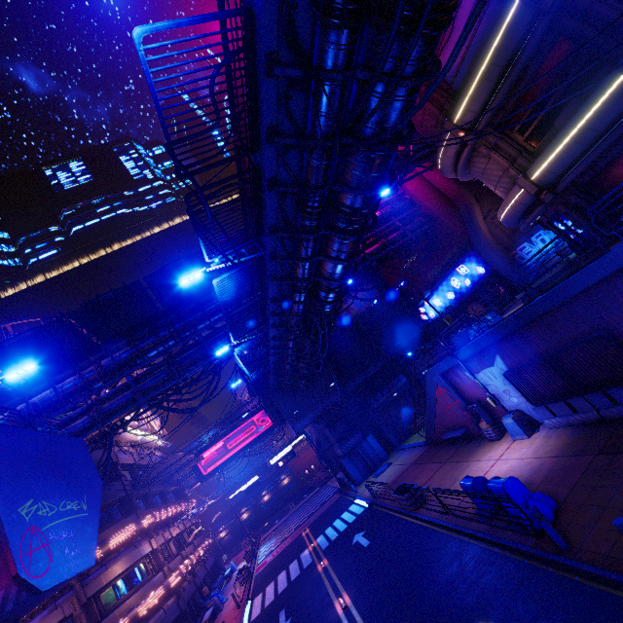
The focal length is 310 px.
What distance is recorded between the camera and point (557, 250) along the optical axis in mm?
25906

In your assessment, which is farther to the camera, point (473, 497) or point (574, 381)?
point (574, 381)

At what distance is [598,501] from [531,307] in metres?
6.21

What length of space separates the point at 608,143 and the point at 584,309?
22.2 feet

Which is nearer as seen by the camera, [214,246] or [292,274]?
[214,246]

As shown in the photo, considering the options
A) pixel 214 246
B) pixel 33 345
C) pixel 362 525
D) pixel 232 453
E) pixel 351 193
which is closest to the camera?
pixel 214 246

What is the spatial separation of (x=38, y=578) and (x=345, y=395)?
27.4 metres

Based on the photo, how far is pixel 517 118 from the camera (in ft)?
47.5

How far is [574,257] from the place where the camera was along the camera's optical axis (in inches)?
782

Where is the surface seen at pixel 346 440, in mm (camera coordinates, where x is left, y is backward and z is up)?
(-3472, -31297, -12959)

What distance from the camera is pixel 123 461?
28.8 meters

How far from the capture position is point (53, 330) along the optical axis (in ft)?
57.1

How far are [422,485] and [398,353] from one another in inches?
678

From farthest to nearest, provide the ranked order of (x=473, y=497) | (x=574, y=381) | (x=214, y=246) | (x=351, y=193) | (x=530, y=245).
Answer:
(x=530, y=245) → (x=574, y=381) → (x=473, y=497) → (x=351, y=193) → (x=214, y=246)

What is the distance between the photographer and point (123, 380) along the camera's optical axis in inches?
1427

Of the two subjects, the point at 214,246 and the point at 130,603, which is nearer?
the point at 214,246

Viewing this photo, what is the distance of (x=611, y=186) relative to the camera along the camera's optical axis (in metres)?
13.0

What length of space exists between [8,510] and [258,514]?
64.0m

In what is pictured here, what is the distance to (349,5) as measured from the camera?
220 inches

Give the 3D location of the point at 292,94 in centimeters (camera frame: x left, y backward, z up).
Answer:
(45, -742, 516)

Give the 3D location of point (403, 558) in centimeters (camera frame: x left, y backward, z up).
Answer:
(-389, -1319, -1045)

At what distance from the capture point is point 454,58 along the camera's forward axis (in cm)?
513

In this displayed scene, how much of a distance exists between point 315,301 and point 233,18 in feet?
127
